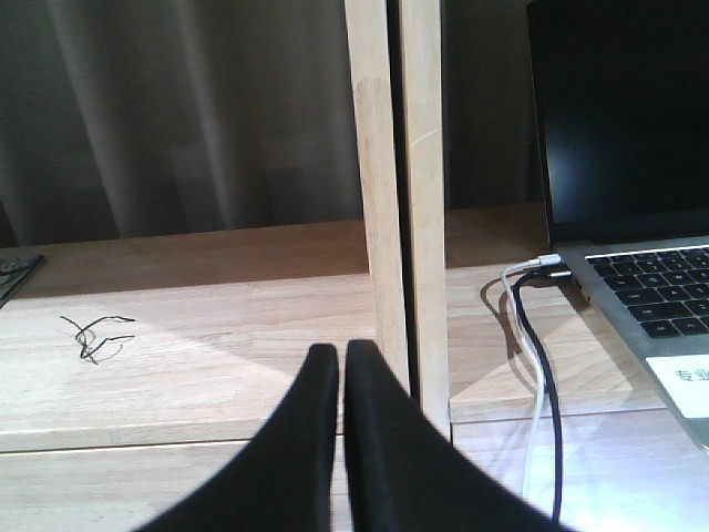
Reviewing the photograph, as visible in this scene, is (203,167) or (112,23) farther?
(203,167)

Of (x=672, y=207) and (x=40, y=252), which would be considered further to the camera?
(x=40, y=252)

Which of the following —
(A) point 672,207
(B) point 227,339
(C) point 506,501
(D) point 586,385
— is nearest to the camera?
(C) point 506,501

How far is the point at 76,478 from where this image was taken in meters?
0.372

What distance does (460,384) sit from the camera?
14.07 inches

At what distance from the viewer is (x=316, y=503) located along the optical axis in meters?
0.064

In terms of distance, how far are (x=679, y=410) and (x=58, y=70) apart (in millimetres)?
667

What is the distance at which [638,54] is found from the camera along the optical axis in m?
0.478

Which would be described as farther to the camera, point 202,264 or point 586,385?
point 202,264

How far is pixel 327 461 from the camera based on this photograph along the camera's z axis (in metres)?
0.076

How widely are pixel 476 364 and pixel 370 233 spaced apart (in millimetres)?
142

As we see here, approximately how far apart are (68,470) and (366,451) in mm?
365

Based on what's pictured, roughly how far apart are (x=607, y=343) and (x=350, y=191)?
0.375 m

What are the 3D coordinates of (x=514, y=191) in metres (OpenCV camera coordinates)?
(0.211, -0.063, 0.670)

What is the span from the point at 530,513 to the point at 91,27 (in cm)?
67.4

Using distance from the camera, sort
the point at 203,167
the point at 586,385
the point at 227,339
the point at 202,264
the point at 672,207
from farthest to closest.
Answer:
the point at 203,167 → the point at 202,264 → the point at 672,207 → the point at 227,339 → the point at 586,385

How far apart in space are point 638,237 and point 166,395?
403mm

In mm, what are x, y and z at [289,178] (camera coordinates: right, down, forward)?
(-64, -80, 681)

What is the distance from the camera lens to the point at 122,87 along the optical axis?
2.081 feet

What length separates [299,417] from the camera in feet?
0.282

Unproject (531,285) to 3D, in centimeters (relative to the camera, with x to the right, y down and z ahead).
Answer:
(15.7, 3.5, 45.5)

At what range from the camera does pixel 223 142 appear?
2.171 feet

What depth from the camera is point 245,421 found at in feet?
1.138
